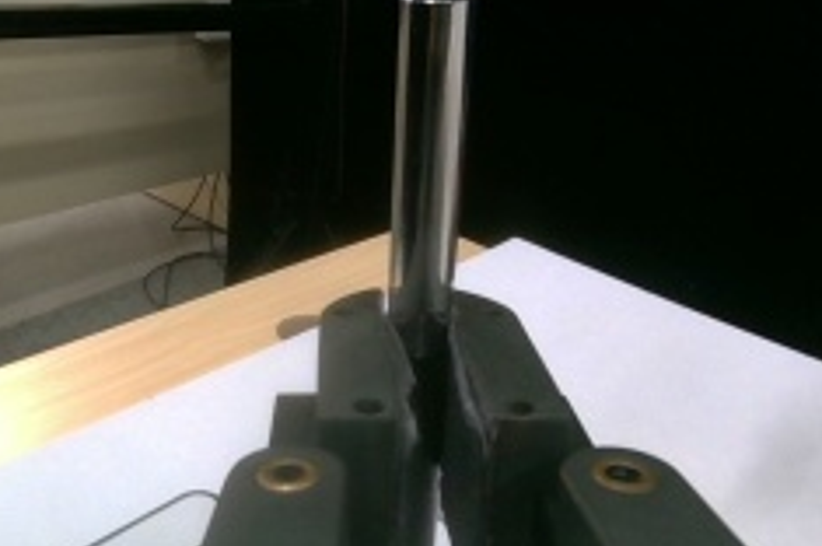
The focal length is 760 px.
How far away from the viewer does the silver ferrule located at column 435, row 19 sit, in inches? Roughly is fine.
3 in
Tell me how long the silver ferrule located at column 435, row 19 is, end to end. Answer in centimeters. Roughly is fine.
4 cm
